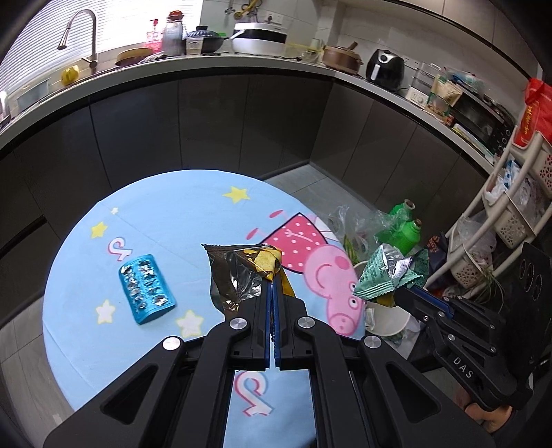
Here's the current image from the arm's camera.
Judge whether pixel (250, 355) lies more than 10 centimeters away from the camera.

no

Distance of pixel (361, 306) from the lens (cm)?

30.2 centimeters

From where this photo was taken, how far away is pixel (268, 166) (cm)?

133.9 centimeters

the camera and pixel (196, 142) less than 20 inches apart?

no

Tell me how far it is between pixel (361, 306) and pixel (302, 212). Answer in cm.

21.0 centimeters

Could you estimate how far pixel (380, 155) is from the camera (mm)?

1160 millimeters

